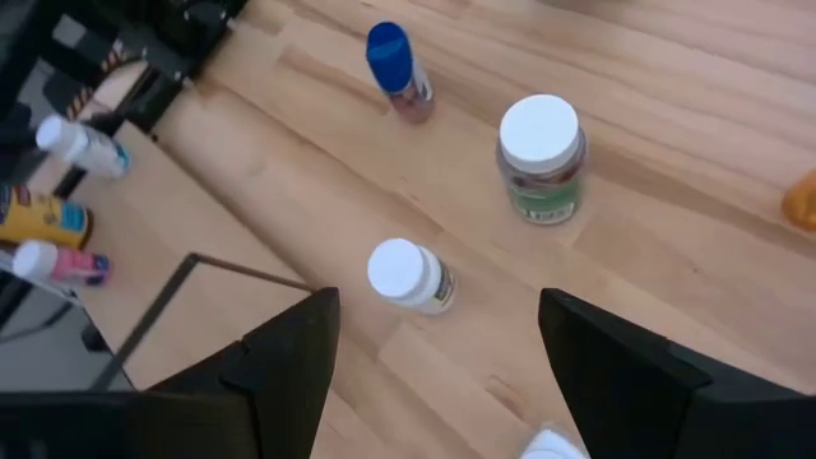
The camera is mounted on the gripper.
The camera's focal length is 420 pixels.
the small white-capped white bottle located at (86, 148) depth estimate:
477 mm.
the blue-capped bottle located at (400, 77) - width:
44 mm.
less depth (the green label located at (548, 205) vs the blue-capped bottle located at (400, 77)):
The green label.
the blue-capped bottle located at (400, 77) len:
100 mm.
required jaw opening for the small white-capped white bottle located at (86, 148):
46 mm.
